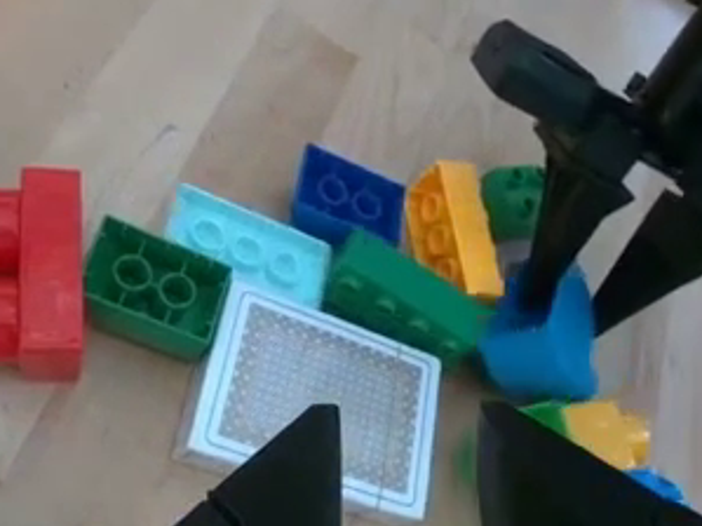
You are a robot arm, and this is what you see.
Between the point at column 522, row 489 and the point at column 684, row 440, what's closest to the camera? Format: JSON -> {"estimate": "point at column 522, row 489"}
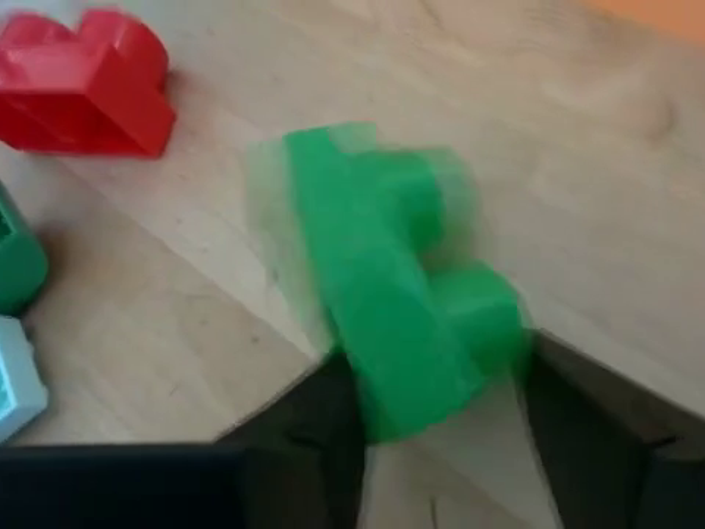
Between the point at column 407, row 503 and the point at column 185, row 177, what's closest to the camera? Format: JSON -> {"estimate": "point at column 407, row 503"}
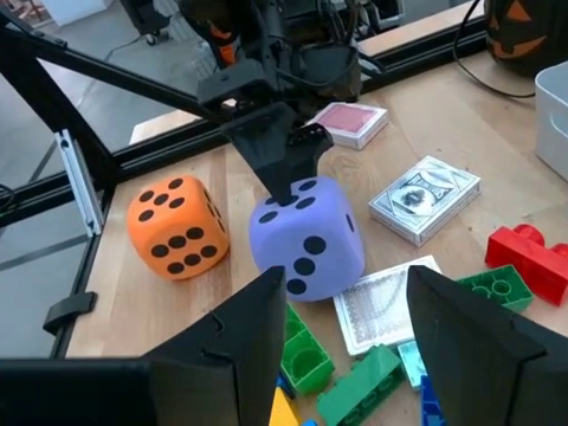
Between the point at column 314, row 246 and the point at column 104, row 23, what's closest to the camera? Format: JSON -> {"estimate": "point at column 314, row 246"}
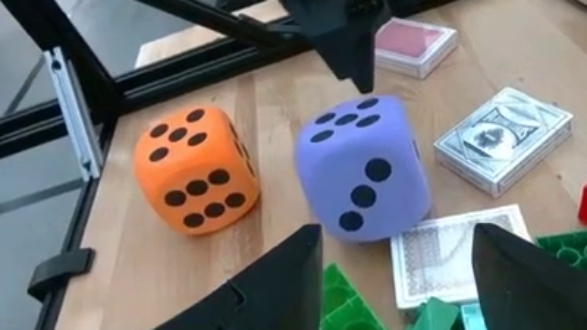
Between the point at column 446, row 22 and the point at column 173, row 132, what's closest to the camera? Format: JSON -> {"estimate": "point at column 173, row 132"}
